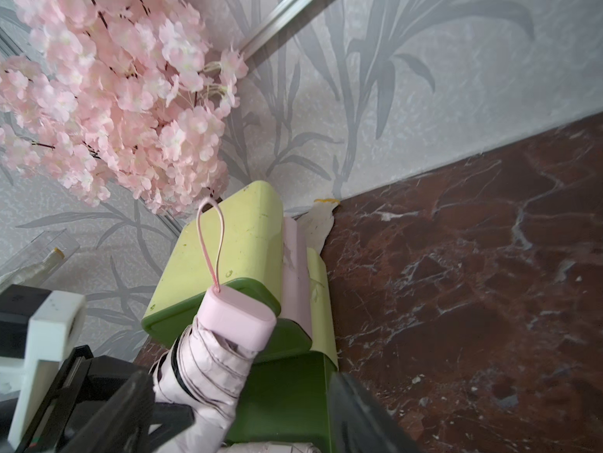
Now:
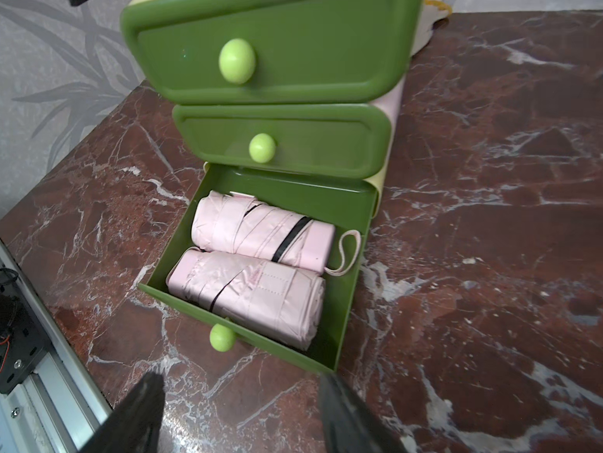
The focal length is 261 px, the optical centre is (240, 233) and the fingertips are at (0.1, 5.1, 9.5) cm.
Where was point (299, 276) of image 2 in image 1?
[294, 452]
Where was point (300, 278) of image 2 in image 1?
out of view
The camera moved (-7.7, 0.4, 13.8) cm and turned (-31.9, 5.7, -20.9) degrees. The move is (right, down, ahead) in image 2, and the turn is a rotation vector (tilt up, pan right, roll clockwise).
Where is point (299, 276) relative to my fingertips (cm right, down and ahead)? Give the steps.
Same point in image 1: (294, 452)
Lens distortion: small, but non-square pixels can throw off triangulation
Depth by eye ≈ 23.6 cm
Right of the camera ≈ 5.3 cm
Down from the camera ≈ 3.6 cm
Offset = (right, down, depth) - fingertips = (5.3, 3.6, 23.6) - (0.1, 5.1, 9.5) = (5.2, -1.5, 14.1) cm
Between the fingers? no
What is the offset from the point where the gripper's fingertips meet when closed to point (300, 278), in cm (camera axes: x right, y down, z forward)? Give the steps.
Same point in image 1: out of view, so can't triangulate
Depth by eye ≈ 23.3 cm
Right of the camera ≈ 5.4 cm
Down from the camera ≈ 3.7 cm
Offset = (right, down, depth) - fingertips = (5.4, 3.7, 23.3) - (0.1, 5.1, 9.5) = (5.3, -1.4, 13.8) cm
Between the fingers? no
